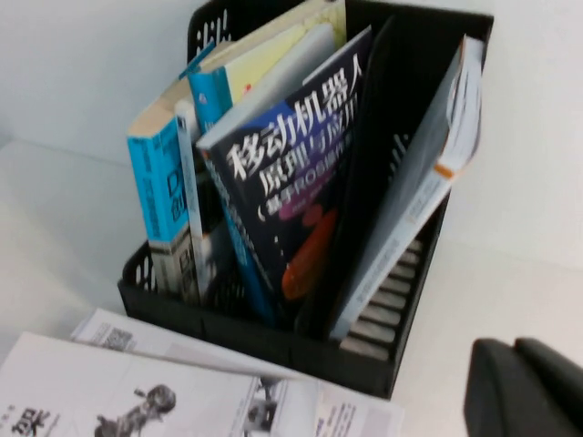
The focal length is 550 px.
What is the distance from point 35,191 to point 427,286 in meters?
0.498

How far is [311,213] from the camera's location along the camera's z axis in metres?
0.482

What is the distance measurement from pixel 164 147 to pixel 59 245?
0.305m

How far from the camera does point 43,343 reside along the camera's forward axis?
472 millimetres

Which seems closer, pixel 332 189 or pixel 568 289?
pixel 332 189

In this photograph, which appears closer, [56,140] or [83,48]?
[83,48]

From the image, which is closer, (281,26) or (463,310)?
(281,26)

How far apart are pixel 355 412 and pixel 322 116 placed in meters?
0.237

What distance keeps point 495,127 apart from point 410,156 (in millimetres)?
116

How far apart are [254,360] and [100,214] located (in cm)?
31.9

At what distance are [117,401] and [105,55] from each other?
40.4cm

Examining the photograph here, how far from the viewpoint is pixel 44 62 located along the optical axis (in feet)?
2.249

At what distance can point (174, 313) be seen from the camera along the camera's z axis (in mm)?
480

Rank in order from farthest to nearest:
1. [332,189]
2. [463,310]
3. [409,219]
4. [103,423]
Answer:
[463,310]
[332,189]
[103,423]
[409,219]

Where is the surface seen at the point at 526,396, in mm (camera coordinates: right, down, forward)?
(39, 27, 91)

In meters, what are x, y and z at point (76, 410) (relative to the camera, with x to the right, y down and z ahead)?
(-0.163, 0.137, 0.427)

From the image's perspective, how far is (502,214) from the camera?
24.07 inches

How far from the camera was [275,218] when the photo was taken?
45.2cm

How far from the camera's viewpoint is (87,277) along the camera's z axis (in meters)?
0.609

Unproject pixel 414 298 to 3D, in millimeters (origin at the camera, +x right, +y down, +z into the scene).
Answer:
(106, 57, 467)

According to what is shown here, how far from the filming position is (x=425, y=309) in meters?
0.584

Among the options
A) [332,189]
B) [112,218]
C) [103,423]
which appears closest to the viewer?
[103,423]

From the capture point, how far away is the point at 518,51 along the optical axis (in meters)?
0.484
